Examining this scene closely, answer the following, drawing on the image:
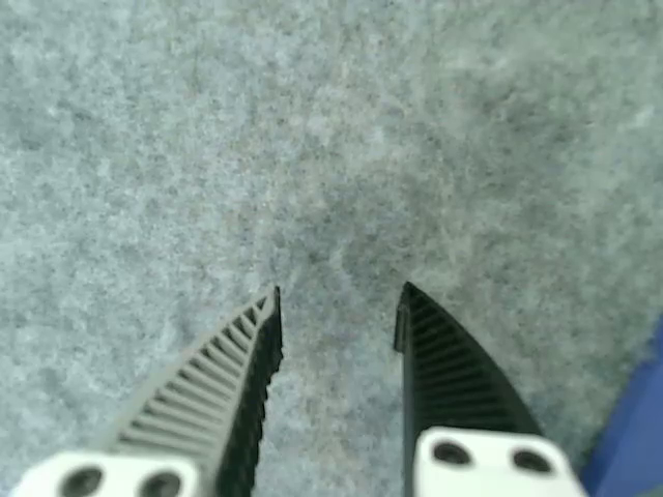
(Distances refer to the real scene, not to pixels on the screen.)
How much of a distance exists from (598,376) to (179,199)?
0.130 meters

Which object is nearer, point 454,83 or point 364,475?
point 454,83

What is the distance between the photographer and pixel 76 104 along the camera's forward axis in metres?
0.124

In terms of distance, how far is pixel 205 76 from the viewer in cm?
12.1

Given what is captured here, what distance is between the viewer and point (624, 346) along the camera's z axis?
0.134 m

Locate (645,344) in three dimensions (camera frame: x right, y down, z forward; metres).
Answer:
(0.090, 0.027, 0.134)

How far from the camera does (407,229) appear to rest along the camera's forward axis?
12.8 centimetres

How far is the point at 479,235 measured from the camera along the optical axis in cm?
12.8

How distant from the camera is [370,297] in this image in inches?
5.21

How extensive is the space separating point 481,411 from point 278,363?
0.053m

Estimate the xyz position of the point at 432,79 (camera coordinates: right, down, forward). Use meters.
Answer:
(0.026, -0.044, 0.120)

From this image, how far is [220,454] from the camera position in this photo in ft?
0.250

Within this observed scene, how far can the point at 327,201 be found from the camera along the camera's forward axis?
12.7 cm

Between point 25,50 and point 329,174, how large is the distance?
0.085 metres

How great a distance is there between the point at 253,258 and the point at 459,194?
5.9 centimetres
